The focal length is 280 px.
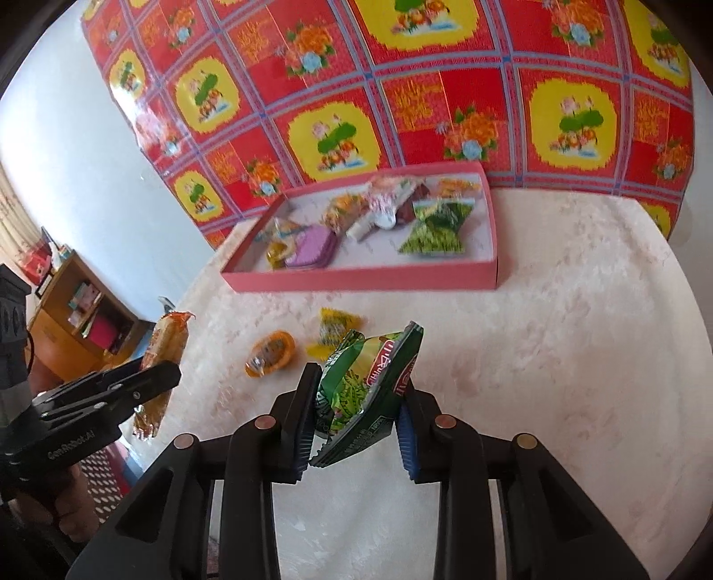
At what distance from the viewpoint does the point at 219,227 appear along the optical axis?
1.577 feet

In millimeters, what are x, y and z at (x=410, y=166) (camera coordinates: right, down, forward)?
(64, -160, 299)

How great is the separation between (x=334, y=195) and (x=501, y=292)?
0.854 feet

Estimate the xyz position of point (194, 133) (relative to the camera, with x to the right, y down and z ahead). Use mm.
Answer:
(-252, -257, 312)

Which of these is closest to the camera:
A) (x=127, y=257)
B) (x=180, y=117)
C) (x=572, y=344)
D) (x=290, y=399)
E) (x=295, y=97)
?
(x=290, y=399)

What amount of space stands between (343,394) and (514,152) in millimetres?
309

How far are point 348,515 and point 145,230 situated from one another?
0.81m

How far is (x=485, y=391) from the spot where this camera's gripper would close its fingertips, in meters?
0.08

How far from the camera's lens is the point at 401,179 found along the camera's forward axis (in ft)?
0.91

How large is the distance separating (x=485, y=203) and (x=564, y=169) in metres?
0.12

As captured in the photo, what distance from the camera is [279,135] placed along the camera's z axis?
12.04 inches

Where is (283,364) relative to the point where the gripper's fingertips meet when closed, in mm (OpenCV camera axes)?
(-57, 13, 70)

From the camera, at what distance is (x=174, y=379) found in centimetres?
14.6

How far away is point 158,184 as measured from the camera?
420 millimetres

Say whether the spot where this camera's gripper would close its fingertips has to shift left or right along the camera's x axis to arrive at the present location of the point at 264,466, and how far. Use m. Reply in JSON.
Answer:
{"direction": "left", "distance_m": 0.026}

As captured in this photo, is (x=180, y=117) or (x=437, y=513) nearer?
(x=437, y=513)

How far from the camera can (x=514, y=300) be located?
0.18 metres

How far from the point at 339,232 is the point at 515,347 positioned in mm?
217

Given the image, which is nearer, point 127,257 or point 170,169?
point 170,169

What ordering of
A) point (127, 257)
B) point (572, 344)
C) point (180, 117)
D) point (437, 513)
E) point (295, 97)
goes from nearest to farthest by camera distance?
point (437, 513) < point (572, 344) < point (295, 97) < point (180, 117) < point (127, 257)

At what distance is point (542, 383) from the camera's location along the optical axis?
5.37 inches

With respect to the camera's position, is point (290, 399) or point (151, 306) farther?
point (151, 306)

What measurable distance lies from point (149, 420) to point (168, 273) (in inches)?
31.01

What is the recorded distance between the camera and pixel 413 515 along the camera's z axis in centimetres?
11.5

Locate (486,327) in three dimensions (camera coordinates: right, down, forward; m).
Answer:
(0.091, 0.020, 0.177)

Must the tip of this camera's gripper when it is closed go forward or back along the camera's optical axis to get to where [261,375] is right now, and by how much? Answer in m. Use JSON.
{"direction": "forward", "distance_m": 0.074}

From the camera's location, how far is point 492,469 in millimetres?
61
